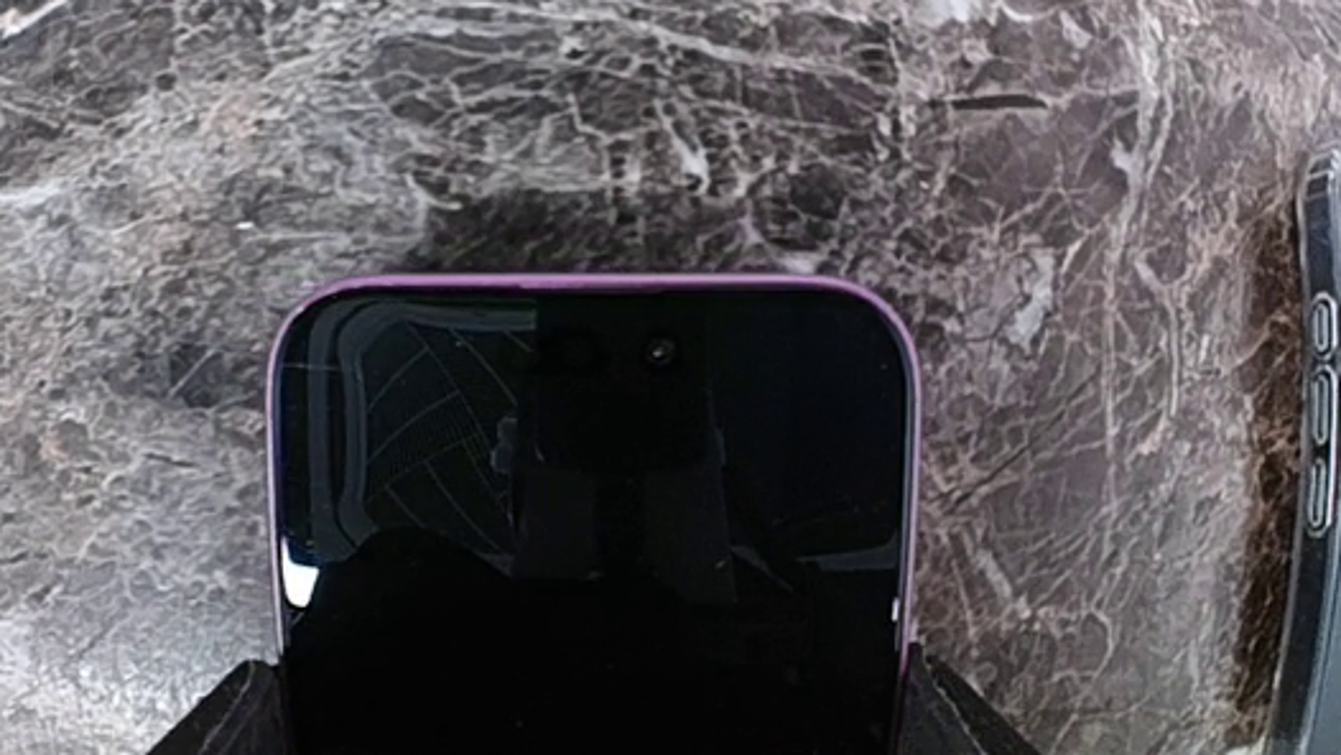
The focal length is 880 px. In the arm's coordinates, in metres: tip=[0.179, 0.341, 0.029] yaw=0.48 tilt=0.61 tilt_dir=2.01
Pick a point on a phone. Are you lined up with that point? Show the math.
Phone: at (595, 519)
Where the gripper would land if lowered straight down: (588, 716)
Gap right in the image ~ 0.001 m
Gap up in the image ~ 0.025 m
Image right, in the arm's axes = (cos(yaw), sin(yaw)) = (cos(0.48), sin(0.48)) = (0.887, 0.462)
Image up, in the arm's axes = (-sin(yaw), cos(yaw)) = (-0.462, 0.887)
Move = gap right * image right + gap up * image up = 0.001 * (0.887, 0.462) + 0.025 * (-0.462, 0.887) = (-0.011, 0.023) m
New position = tip + move = (0.179, 0.341) + (-0.011, 0.023) = (0.168, 0.364) m
Distance to move = sqrt((-0.011)**2 + 0.023**2) = 0.025 m
Lined up (within 0.02 m)? 0.025 >= 0.02, so no
